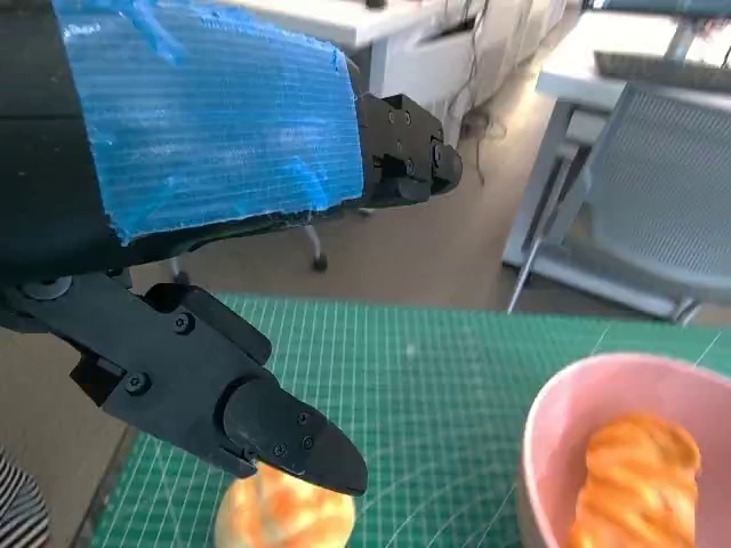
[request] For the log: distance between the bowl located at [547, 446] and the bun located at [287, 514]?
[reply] 16.7 centimetres
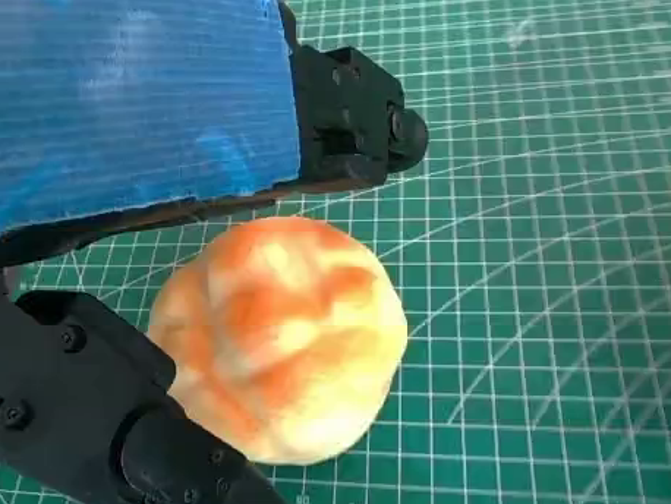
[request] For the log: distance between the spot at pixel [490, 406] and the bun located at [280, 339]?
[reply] 7.8 centimetres
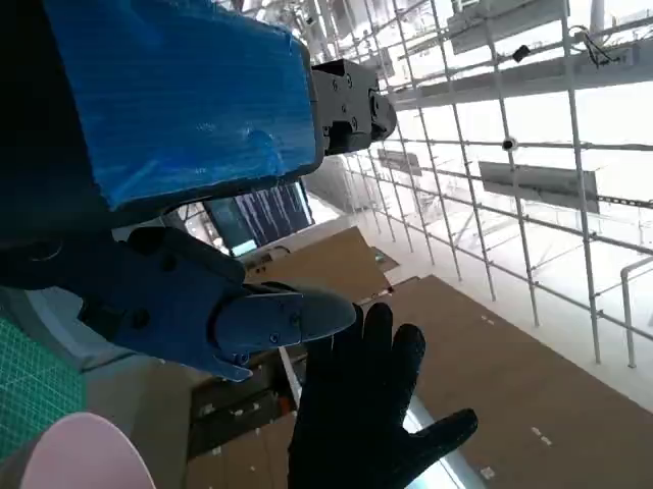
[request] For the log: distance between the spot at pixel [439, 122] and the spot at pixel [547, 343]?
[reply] 221.9 centimetres
